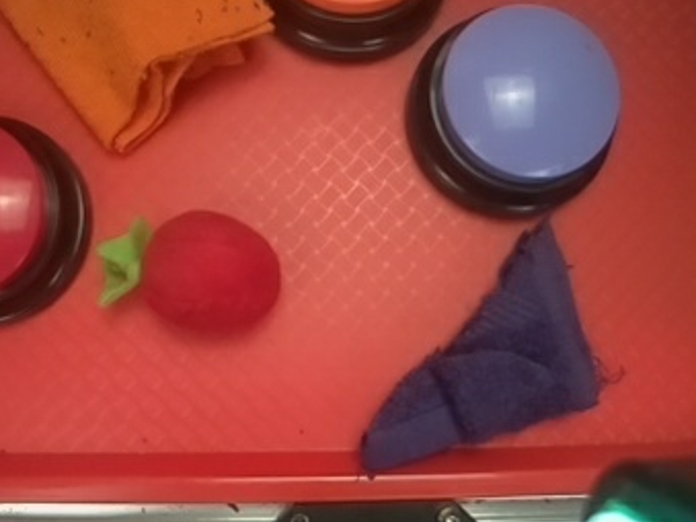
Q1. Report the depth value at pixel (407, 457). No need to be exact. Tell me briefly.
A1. Around 26 centimetres.

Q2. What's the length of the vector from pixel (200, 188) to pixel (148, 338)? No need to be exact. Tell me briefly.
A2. Looks like 7 centimetres.

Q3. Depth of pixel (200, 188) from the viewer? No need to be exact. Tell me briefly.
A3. Its depth is about 29 centimetres.

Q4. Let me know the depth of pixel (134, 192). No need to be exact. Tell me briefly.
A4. Around 28 centimetres.

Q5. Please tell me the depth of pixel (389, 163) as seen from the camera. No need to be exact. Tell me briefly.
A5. 29 centimetres from the camera.

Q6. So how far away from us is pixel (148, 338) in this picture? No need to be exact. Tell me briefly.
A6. 28 centimetres, roughly.

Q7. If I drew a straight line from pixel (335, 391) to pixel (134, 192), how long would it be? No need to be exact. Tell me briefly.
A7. About 12 centimetres apart.

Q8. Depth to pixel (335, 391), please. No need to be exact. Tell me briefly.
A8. The depth is 28 centimetres.

